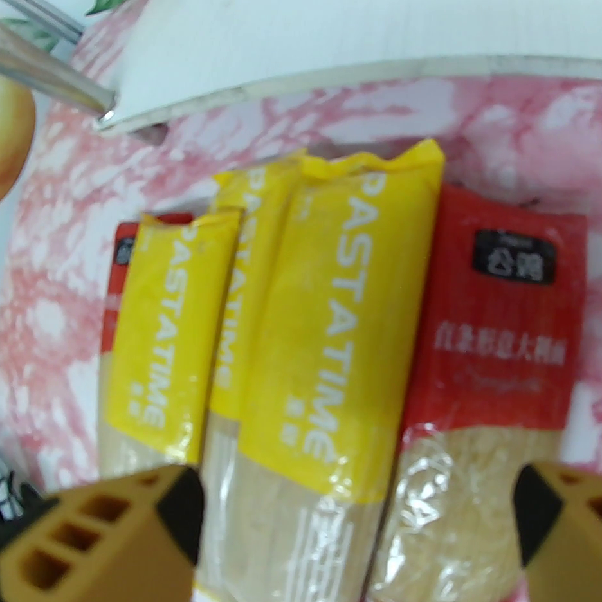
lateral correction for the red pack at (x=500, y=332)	right
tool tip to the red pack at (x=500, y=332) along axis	89 millimeters
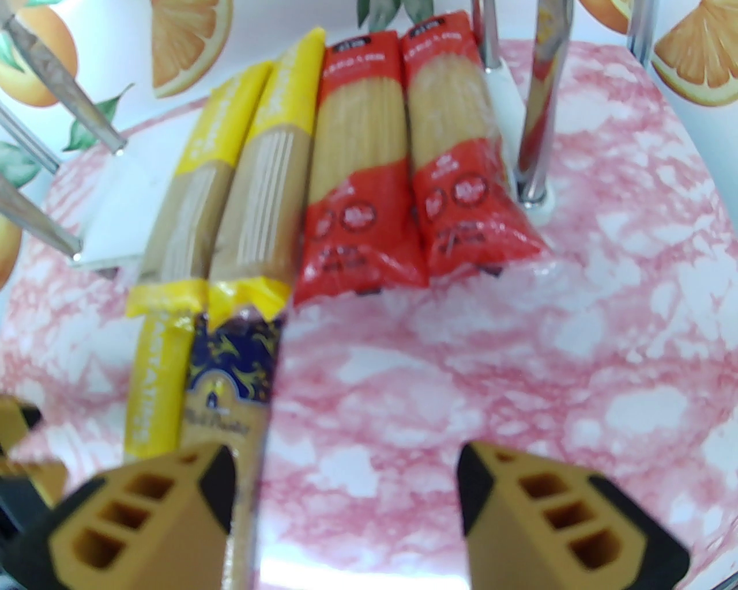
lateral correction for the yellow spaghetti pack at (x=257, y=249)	left
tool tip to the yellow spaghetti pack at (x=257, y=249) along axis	158 millimeters
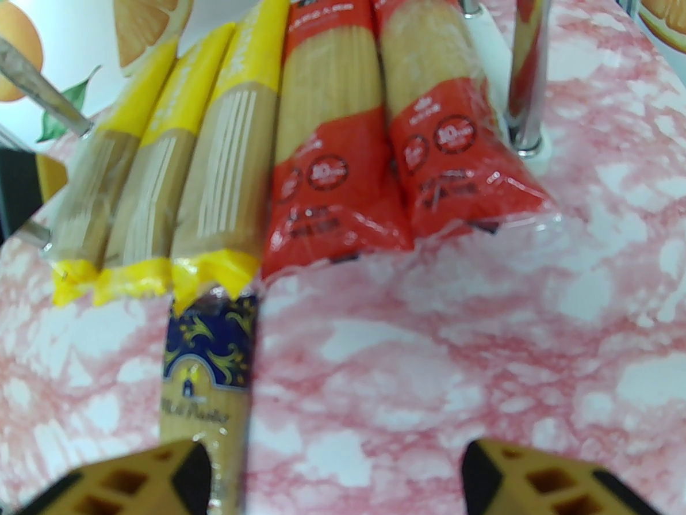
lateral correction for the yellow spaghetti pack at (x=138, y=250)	left
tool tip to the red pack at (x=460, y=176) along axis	105 millimeters
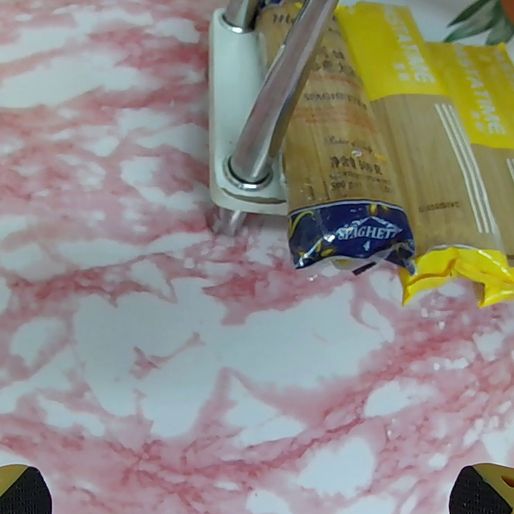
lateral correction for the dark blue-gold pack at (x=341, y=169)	right
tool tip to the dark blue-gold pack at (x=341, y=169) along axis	188 millimeters
